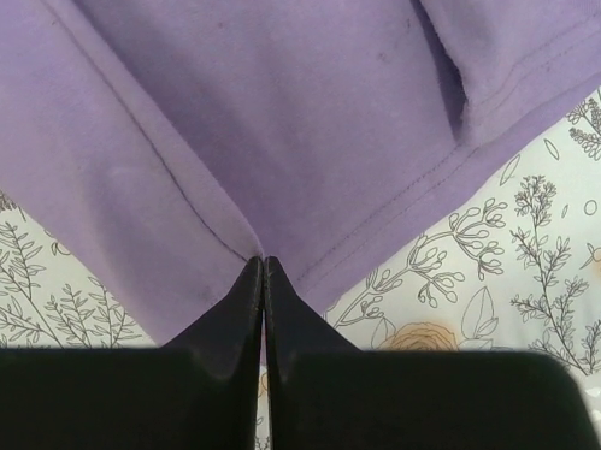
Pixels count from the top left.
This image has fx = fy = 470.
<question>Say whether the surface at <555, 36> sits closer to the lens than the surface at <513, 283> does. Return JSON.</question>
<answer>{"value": true}</answer>
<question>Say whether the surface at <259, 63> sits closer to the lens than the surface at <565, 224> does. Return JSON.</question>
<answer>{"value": true}</answer>
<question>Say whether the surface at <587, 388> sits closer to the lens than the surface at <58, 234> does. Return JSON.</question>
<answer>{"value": false}</answer>
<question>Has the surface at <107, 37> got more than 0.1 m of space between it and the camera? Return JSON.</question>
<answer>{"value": true}</answer>
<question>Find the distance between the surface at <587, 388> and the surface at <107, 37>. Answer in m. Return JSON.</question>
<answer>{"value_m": 0.261}</answer>
